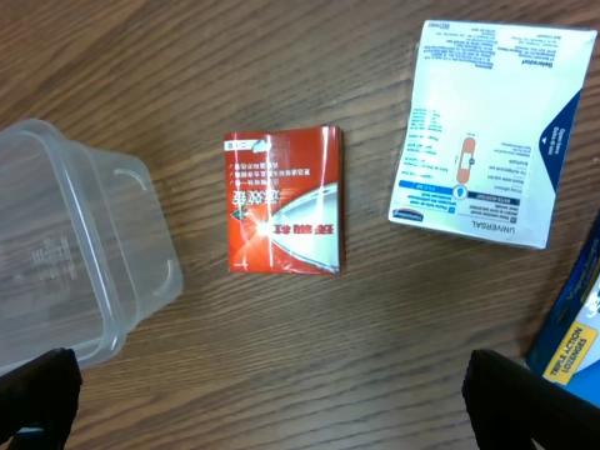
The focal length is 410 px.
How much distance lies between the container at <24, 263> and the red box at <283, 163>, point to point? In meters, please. 0.247
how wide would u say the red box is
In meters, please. 0.070
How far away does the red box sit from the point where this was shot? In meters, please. 0.243
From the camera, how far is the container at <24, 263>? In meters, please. 0.342
